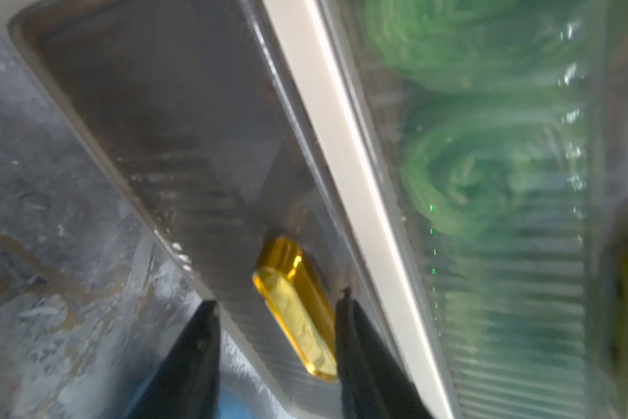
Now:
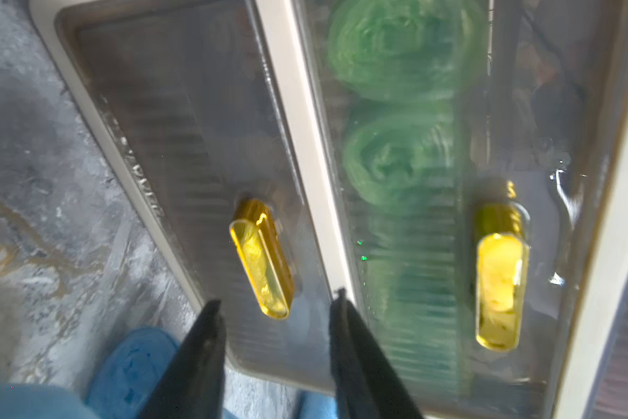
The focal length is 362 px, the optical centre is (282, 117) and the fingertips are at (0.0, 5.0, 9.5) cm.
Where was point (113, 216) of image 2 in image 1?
[130, 229]
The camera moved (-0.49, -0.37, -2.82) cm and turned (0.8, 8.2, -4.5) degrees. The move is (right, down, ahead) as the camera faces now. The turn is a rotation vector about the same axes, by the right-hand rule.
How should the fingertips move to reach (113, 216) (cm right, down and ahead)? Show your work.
In image 1: (130, 229)
Lens distortion: small
With the camera's turn undone = (130, 229) rotated by (-0.8, -8.2, 4.5) degrees = (54, 228)
Parallax in x = 54 − 113 = -59 px
Pixels from centre = 54 − 282 = -228 px
Depth = (focal length × move right − pixels from centre × move ahead) / parallax = (362 × (-0.49) − (-228) × (-2.82)) / (-59) = (-177.38 − 642.96) / (-59) = -820.34 / (-59) = 13.9 cm
Right of the camera ≈ -6.5 cm
Down from the camera ≈ 3.6 cm
Offset = (right, down, depth) − fingertips = (-6.5, 3.6, 13.9) − (0.0, 5.0, 9.5) = (-6.5, -1.4, 4.4) cm
Is that point where the fingertips would close? no
